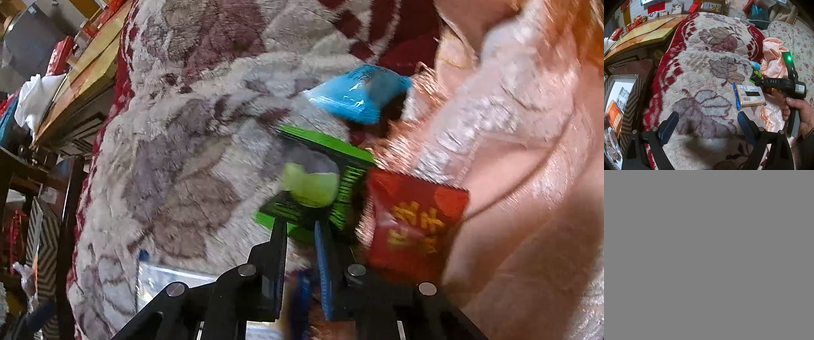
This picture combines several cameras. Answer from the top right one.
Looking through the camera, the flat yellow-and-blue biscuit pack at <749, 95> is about 19.3cm away.
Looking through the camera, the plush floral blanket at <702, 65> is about 23.6cm away.
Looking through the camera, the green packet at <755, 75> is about 24.5cm away.
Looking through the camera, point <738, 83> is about 23.2cm away.
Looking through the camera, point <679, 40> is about 29.5cm away.
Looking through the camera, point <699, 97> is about 18.4cm away.
